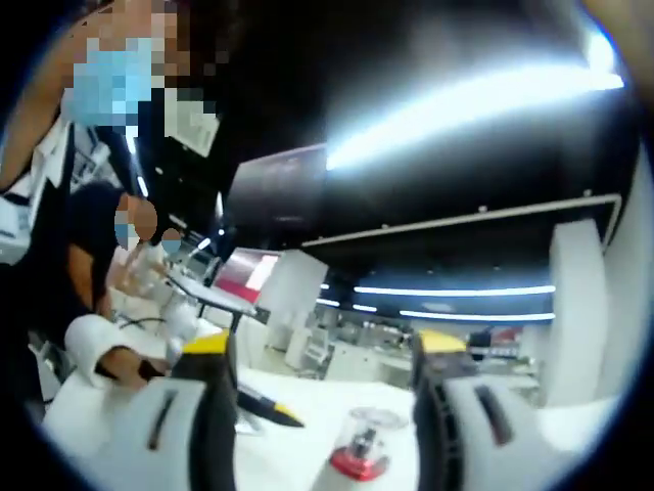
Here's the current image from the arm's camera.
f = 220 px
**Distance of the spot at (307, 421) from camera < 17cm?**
no

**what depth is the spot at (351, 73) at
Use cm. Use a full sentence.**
The z-distance from the camera to the spot at (351, 73) is 142.6cm.

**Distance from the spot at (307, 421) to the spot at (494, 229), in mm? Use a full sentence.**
The spot at (307, 421) lies at a distance from the spot at (494, 229) of about 3364mm.

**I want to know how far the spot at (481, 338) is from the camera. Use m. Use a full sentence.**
Relative to the camera, the spot at (481, 338) sits at a depth of 3.753m.

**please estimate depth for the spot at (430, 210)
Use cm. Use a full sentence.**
The spot at (430, 210) is at a depth of 278.4cm.

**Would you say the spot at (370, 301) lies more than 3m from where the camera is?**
yes

